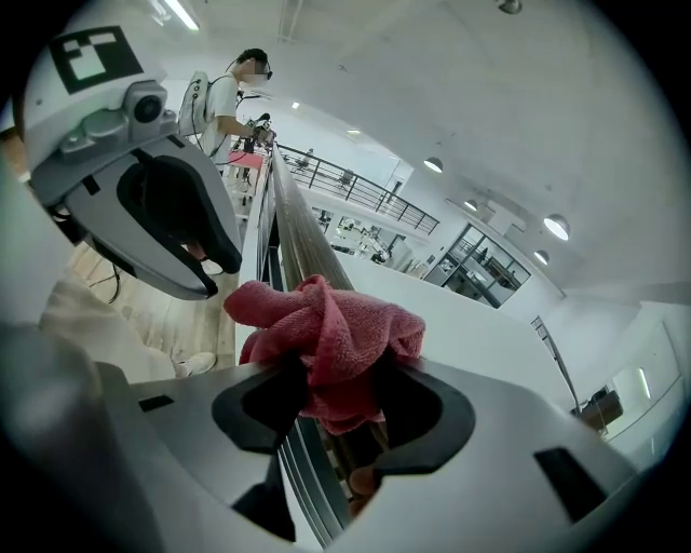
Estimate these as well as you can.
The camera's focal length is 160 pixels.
The distance from the camera to the point at 408,254 is 8.5m.
By my estimate, the point at 456,198 is 6.1m from the camera.
The depth of the point at 464,251 is 6.6m.
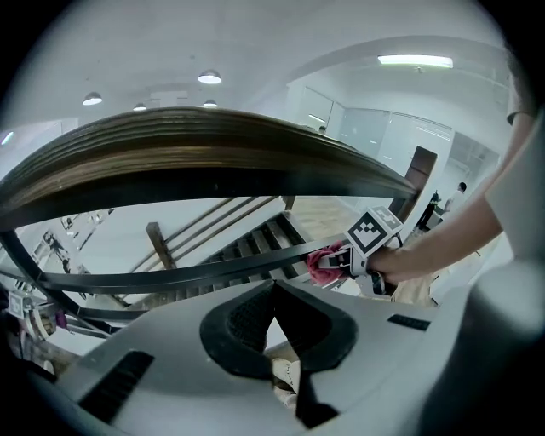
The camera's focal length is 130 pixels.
The distance from the camera to the point at 205,258 is 2.1m.
By my estimate, the cloth @ 315,273 is 0.3m from the camera.
The depth of the point at 215,243 is 2.0m.
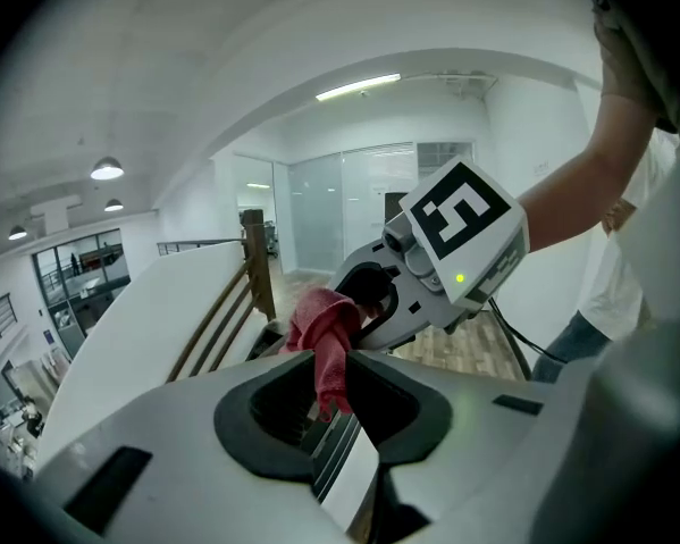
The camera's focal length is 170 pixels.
The distance from the camera to the point at 248,139 is 2.2m.
By my estimate, the point at 250,165 is 2.6m from the camera.
The depth of the point at 194,318 is 1.2m.
